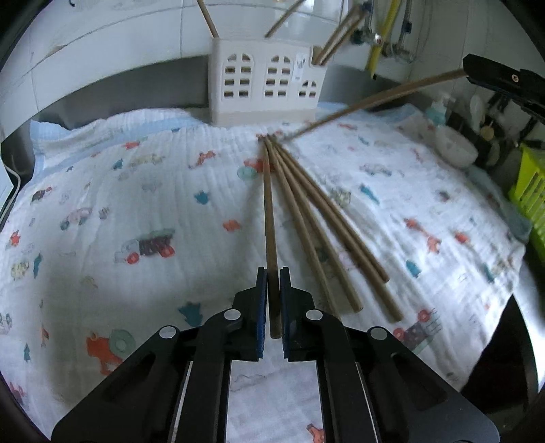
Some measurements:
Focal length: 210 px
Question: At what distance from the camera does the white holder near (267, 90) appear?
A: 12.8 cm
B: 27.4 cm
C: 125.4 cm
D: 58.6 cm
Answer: B: 27.4 cm

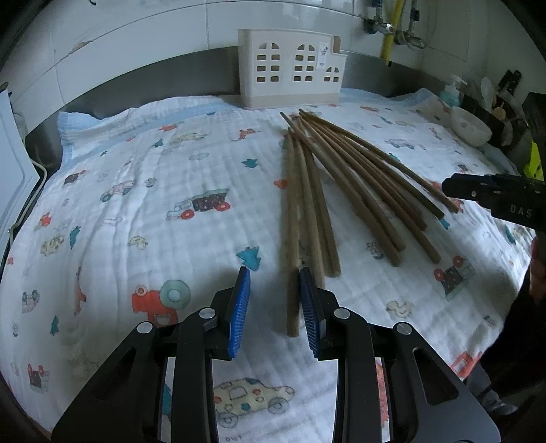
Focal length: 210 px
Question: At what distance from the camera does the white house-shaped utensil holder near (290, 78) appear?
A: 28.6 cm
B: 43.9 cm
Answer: A: 28.6 cm

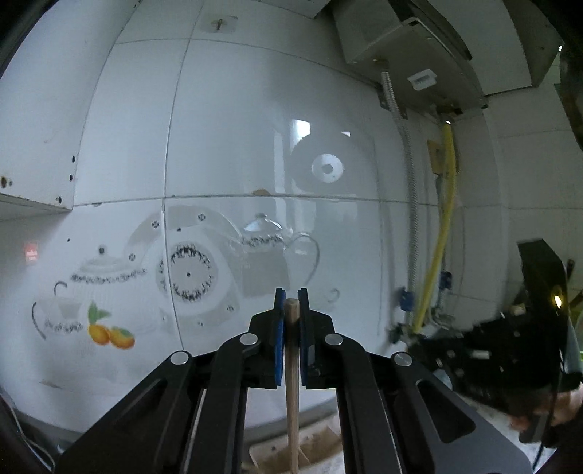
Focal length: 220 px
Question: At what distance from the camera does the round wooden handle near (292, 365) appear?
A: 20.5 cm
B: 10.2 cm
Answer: B: 10.2 cm

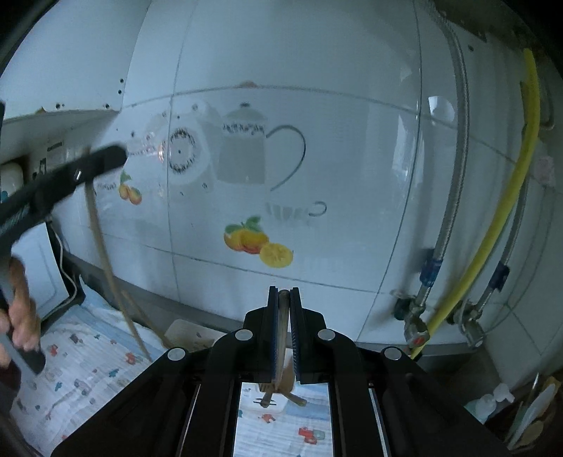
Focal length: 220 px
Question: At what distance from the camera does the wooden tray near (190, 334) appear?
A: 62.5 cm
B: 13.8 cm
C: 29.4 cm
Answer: C: 29.4 cm

